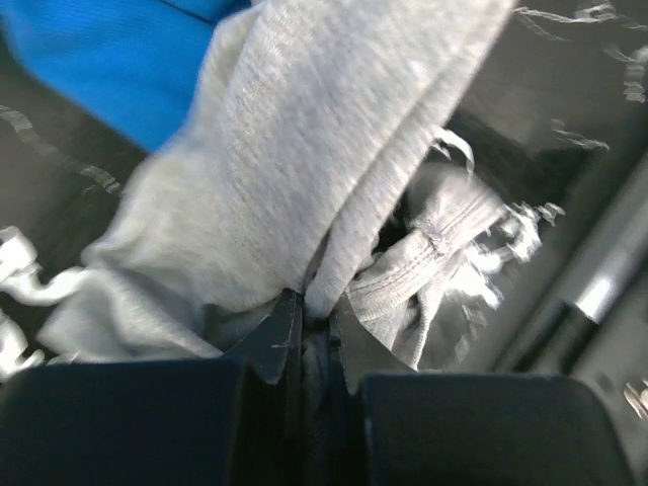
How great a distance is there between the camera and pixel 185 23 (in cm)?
15.3

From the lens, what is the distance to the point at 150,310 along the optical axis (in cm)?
13.0

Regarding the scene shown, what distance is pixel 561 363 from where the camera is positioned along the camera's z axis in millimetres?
188

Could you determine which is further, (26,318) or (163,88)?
(26,318)

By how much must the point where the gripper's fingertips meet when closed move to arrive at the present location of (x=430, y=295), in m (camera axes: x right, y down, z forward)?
(0.042, -0.001, 0.002)

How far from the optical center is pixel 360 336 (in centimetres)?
9.7

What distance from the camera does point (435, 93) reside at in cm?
10.7

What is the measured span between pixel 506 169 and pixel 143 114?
0.16 meters

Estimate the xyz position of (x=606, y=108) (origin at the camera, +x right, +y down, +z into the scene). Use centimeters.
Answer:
(12.6, -6.2, 17.5)

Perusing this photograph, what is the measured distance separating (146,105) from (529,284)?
189 mm

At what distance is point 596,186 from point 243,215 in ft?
0.54

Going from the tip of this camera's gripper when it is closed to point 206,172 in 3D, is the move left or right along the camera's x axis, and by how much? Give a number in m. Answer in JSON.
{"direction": "left", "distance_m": 0.036}

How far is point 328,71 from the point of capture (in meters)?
0.10

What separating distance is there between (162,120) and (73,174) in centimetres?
4.9

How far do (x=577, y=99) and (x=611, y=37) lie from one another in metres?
0.03

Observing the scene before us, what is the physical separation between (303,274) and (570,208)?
13.9 centimetres

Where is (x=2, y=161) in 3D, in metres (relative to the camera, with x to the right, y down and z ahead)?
(-0.142, -0.037, 0.171)

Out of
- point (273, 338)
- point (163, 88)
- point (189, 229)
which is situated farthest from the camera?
point (163, 88)

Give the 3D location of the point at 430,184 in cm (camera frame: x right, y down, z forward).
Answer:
(4.2, -2.4, 15.6)

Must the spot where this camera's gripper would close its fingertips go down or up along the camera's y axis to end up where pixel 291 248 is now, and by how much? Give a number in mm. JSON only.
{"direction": "up", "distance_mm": 19}

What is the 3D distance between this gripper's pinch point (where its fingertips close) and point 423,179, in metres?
0.06

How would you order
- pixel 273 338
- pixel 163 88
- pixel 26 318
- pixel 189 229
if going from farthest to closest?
pixel 26 318 → pixel 163 88 → pixel 189 229 → pixel 273 338

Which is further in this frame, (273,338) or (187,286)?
(187,286)

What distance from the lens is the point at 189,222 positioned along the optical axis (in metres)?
0.13

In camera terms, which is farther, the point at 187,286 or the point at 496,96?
the point at 496,96

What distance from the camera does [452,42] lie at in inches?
3.95

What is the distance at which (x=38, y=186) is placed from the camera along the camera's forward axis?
17.3 centimetres
